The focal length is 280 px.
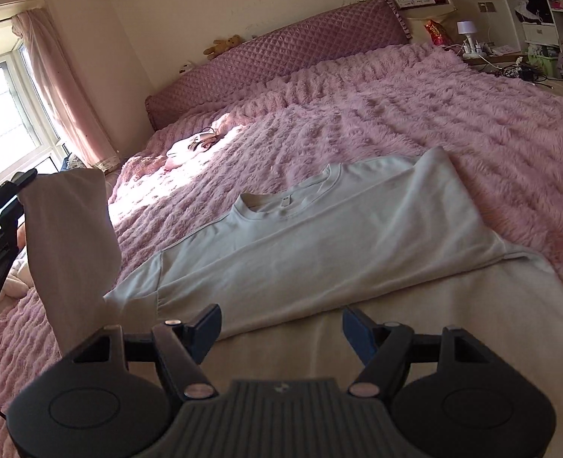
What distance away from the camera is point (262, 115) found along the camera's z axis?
1.405m

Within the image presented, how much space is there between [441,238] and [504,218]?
0.076 m

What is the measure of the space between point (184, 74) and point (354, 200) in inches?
86.26

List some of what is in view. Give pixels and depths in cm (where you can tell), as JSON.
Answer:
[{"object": "pale grey-white long-sleeved sweatshirt", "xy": [323, 249], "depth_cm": 30.5}, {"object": "pink fluffy bed cover", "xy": [437, 113], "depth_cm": 52.0}, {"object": "small pink garment", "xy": [196, 147], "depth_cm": 128.0}, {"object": "cluttered bedside table", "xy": [493, 49]}, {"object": "small teddy", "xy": [222, 46], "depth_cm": 176.8}, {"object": "raised sleeve", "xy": [71, 245]}]

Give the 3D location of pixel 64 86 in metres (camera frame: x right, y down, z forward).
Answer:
(-1.287, -0.867, 1.140)

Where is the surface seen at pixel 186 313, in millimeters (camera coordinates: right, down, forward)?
(-110, 98, 304)

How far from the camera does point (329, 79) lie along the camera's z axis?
131.9 centimetres

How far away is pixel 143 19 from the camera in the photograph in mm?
1683

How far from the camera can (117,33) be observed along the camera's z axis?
64.67 inches

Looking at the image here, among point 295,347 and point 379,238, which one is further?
point 379,238

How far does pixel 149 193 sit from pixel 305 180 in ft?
2.529

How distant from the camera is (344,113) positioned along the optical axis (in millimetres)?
776

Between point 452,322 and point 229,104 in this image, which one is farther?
point 229,104

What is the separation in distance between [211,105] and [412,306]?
1.925 m

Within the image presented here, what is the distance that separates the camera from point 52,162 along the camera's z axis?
1.680 metres

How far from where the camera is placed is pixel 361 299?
0.763 ft

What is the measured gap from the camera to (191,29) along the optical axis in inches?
69.12

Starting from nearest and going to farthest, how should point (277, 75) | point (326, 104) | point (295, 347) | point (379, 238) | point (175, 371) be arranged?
point (175, 371) → point (295, 347) → point (379, 238) → point (326, 104) → point (277, 75)
